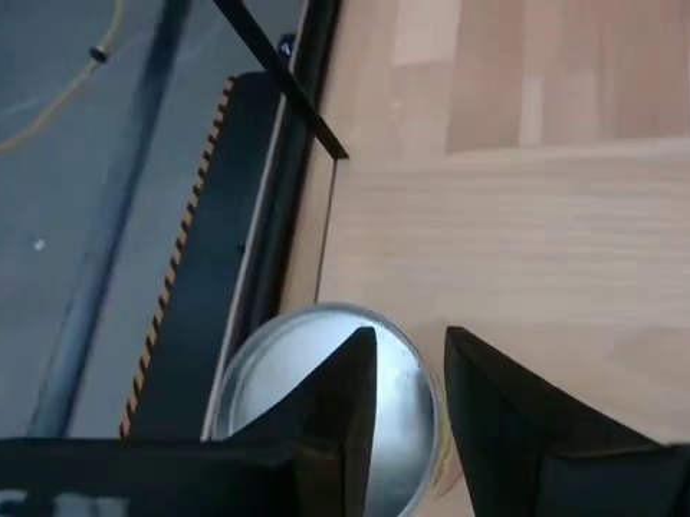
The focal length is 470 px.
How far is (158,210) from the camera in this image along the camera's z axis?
1.669 metres

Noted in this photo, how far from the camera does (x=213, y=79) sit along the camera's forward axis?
181.2 centimetres

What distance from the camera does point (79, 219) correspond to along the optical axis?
5.939 feet

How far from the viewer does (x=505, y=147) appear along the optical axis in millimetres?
294

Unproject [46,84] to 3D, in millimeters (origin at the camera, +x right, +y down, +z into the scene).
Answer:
(-1389, -814, 2222)

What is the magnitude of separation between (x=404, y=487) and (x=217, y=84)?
1889 millimetres

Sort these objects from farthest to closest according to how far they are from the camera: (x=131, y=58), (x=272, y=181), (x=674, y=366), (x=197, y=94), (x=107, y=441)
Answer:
(x=131, y=58)
(x=197, y=94)
(x=272, y=181)
(x=674, y=366)
(x=107, y=441)

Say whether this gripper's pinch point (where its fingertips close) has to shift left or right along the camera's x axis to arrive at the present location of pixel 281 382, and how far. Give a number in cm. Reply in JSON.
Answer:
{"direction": "left", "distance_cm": 3.4}

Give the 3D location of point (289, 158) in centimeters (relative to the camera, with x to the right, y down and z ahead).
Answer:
(-3.9, -7.1, 33.2)

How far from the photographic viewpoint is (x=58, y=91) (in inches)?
85.21

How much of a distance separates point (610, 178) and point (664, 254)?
0.145 ft

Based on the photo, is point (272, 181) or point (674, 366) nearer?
point (674, 366)

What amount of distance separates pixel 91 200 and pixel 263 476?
80.49 inches

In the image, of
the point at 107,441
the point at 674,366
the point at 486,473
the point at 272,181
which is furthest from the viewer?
the point at 272,181

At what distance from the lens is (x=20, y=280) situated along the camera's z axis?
1.814 metres

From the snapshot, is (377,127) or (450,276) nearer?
(450,276)

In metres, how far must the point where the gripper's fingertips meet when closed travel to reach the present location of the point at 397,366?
0.021

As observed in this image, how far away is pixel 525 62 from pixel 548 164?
0.115 metres

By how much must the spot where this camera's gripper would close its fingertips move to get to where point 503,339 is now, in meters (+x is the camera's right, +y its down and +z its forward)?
(0.059, 0.018, 0.103)

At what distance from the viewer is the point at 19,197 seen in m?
1.997

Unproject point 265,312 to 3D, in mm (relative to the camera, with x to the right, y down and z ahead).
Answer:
(-50, 34, 297)

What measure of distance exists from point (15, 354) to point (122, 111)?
1012 mm

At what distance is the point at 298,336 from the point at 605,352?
137 millimetres

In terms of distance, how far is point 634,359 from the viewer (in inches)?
7.47

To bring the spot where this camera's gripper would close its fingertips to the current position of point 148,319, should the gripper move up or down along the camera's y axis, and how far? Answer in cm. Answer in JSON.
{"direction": "down", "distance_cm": 17.6}

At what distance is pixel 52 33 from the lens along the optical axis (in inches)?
92.93

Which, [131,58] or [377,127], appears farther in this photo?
[131,58]
